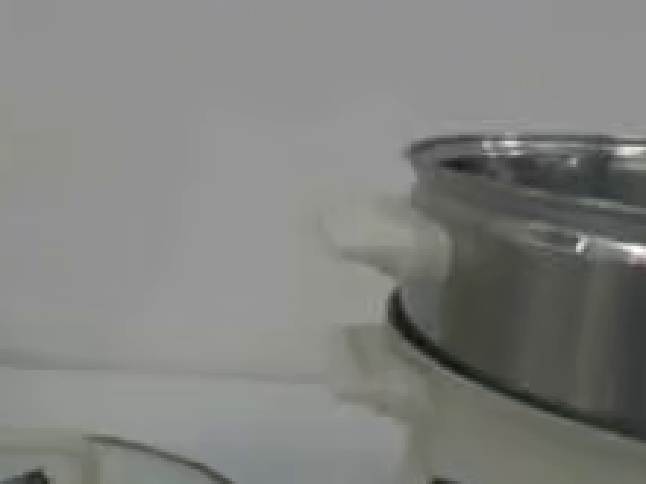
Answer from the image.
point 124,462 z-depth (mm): 587
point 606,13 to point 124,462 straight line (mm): 465
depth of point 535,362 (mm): 347
